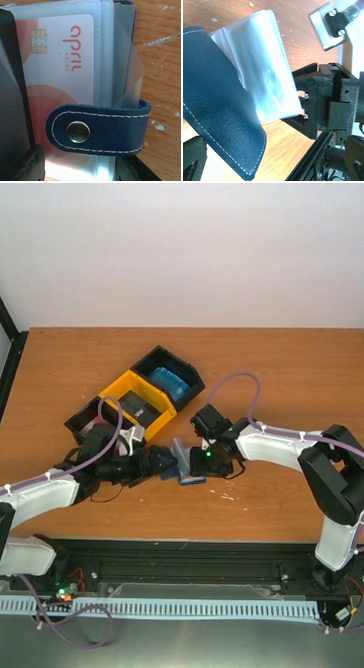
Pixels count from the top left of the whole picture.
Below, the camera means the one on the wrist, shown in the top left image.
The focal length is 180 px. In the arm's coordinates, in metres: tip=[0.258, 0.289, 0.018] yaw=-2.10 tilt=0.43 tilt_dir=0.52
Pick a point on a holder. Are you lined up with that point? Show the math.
Holder: at (106, 49)
Going straight down, the gripper lands at: (81, 152)
Offset right in the image ≈ 0.013 m
Offset up in the image ≈ 0.055 m
Image right, in the arm's axes = (cos(yaw), sin(yaw)) = (cos(-2.10), sin(-2.10)) = (-0.505, -0.863)
Image up, in the arm's axes = (-sin(yaw), cos(yaw)) = (0.863, -0.505)
Move = offset right × image right + offset up × image up = 0.013 × (-0.505, -0.863) + 0.055 × (0.863, -0.505) = (0.041, -0.039) m
Goal = tip + move = (0.258, 0.289) + (0.041, -0.039) = (0.299, 0.250) m
Length of the move = √(0.041² + (-0.039)²) = 0.057 m
Lined up (within 0.02 m)? 0.057 ≥ 0.02, so no
